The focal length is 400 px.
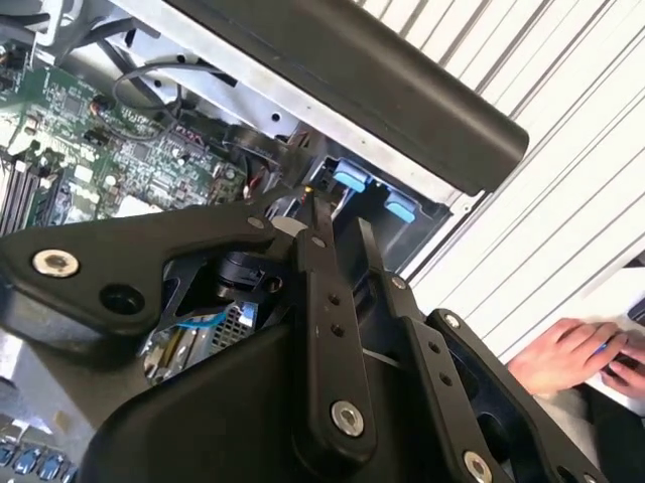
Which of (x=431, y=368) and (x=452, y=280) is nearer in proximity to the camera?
(x=431, y=368)

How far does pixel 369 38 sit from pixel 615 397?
0.85m

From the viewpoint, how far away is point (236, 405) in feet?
0.22

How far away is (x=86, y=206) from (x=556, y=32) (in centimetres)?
41.4

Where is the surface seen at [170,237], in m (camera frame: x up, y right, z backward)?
(0.000, -0.034, -0.090)

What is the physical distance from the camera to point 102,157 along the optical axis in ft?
1.09

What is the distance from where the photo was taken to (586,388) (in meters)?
0.78

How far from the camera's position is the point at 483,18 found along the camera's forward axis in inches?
11.53

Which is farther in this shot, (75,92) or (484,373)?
(75,92)

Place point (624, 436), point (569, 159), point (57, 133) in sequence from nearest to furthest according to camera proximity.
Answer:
point (57, 133), point (569, 159), point (624, 436)

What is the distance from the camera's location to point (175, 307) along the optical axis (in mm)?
94

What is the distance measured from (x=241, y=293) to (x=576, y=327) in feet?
2.06

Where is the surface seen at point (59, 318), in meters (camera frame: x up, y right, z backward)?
(-0.012, -0.041, -0.062)

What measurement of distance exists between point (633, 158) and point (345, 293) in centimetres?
37.9

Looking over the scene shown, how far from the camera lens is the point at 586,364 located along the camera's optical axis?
22.53 inches

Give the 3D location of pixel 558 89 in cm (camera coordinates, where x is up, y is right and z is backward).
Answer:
(12.3, 19.3, -32.0)

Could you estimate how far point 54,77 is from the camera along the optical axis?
30.3 centimetres

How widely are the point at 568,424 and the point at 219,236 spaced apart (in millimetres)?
893

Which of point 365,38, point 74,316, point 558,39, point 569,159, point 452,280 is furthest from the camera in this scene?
point 452,280

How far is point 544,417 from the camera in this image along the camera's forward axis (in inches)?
3.61

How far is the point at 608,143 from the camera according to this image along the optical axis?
0.34m

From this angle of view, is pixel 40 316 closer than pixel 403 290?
Yes
